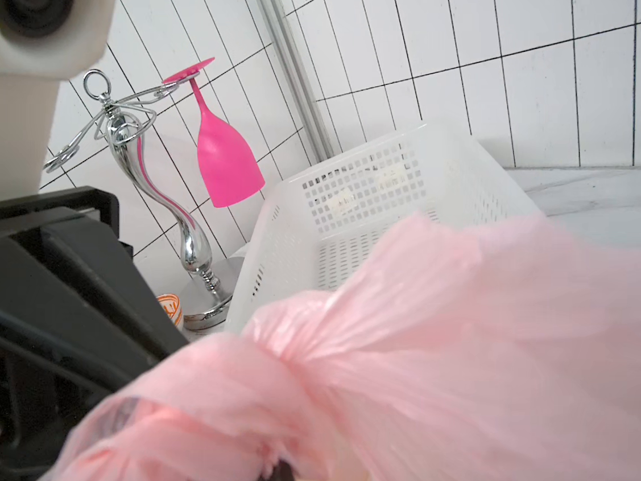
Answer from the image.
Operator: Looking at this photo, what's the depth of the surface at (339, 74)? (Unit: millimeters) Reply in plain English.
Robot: The depth of the surface at (339, 74) is 767 mm.
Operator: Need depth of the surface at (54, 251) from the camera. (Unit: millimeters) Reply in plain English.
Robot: The distance between the lens and the surface at (54, 251) is 101 mm.
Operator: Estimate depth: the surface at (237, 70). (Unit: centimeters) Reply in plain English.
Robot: The camera sees the surface at (237, 70) at a depth of 74.7 cm.
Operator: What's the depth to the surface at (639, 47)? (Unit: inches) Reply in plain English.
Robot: Along the camera's viewing axis, the surface at (639, 47) is 18.2 in out.
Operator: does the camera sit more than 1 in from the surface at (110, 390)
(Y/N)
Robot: Y
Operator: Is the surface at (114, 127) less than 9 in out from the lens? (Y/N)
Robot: N
